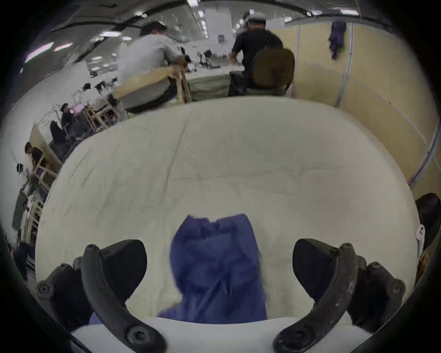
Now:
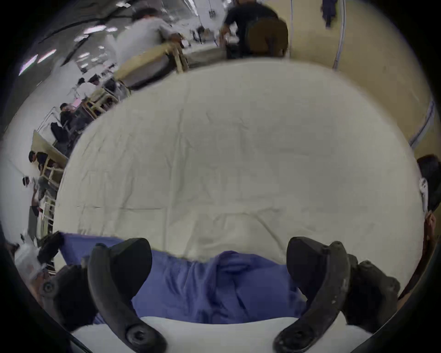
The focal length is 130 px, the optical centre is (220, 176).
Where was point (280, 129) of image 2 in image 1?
[285, 217]
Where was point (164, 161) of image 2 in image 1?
[147, 241]
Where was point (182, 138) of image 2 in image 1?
[169, 215]
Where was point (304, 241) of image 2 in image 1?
on the gripper
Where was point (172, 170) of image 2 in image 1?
[156, 257]
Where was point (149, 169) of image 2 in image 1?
hidden
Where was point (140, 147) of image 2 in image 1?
[122, 209]
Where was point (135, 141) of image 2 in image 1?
[118, 196]
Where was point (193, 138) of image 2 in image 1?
[180, 218]
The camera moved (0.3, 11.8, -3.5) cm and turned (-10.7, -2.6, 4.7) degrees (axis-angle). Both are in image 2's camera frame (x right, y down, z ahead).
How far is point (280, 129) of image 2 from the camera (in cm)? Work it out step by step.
In image 1: (285, 217)
Lens distortion: too large to triangulate
Depth ≈ 23.6 cm
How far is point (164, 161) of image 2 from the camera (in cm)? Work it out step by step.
In image 1: (147, 241)
Lens distortion: too large to triangulate
Depth ≈ 24.6 cm
